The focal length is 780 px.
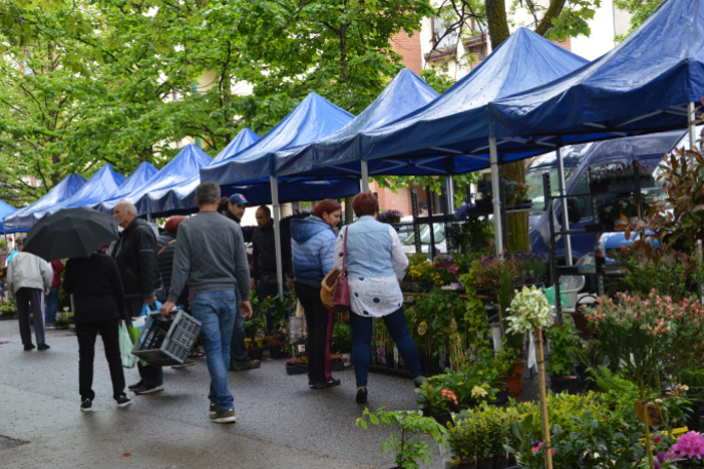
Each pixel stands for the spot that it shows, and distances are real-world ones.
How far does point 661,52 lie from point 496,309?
125 inches

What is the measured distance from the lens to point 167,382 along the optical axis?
9.46m

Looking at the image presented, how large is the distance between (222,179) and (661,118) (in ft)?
21.7

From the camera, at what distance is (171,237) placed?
33.1ft

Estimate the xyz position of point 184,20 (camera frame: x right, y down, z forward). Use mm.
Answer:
(-4521, -5781, 21087)

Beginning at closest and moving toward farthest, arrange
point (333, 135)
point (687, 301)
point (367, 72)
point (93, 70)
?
point (687, 301) < point (333, 135) < point (367, 72) < point (93, 70)

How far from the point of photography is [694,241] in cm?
306

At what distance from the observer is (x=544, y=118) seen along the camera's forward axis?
6.90m

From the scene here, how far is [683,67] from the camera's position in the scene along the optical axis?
583 cm

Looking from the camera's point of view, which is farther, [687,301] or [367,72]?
[367,72]

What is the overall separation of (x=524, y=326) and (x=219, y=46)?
60.8ft

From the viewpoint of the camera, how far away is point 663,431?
4244mm

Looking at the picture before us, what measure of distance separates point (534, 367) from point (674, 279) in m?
2.11

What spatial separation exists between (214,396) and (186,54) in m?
15.1

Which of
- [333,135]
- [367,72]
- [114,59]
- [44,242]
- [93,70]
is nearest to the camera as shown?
[44,242]

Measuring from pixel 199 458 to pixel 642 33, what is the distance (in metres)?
5.17

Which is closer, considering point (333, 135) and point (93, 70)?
point (333, 135)

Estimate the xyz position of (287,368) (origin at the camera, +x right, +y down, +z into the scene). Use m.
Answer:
(-0.77, 1.61, 9.34)

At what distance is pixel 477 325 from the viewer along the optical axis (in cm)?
769

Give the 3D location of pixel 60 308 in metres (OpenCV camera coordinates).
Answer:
(-6.96, 1.76, 18.64)

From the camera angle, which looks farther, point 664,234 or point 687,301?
point 687,301

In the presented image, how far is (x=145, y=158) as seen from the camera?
24.4 m

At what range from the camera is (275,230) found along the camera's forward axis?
11041 mm
